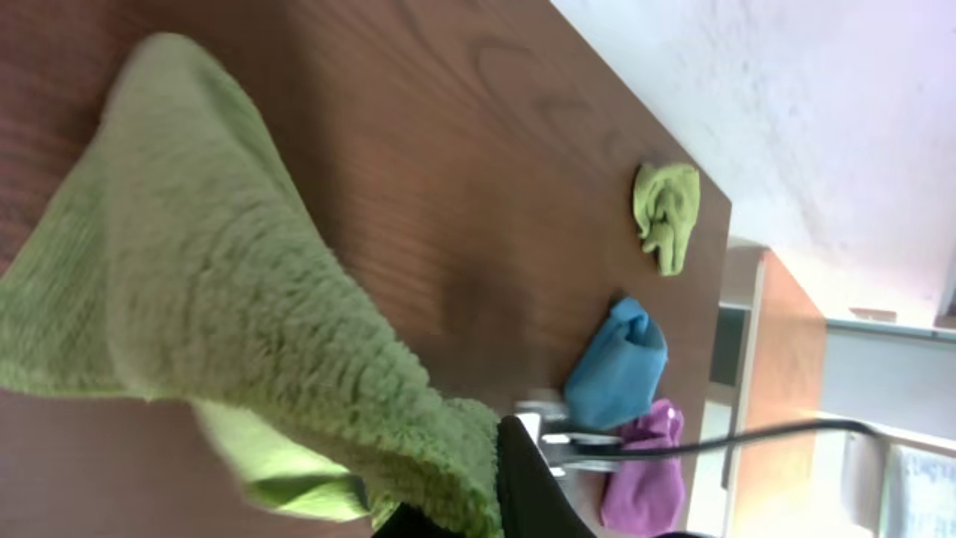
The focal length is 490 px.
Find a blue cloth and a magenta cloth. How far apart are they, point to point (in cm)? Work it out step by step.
Blue cloth: at (613, 383), depth ≈ 55.0 cm
Magenta cloth: at (646, 493), depth ≈ 64.8 cm
Difference in the image plane ≈ 18.7 cm
Depth difference = 64.8 - 55.0 = 9.8 cm
Straight-line distance = √(difference in the image plane² + depth difference²) = √(18.7² + 9.8²) = 21.1 cm
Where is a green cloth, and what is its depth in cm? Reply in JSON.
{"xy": [665, 186], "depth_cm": 65.8}
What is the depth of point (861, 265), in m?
1.252
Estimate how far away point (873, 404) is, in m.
2.643
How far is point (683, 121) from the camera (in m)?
0.714
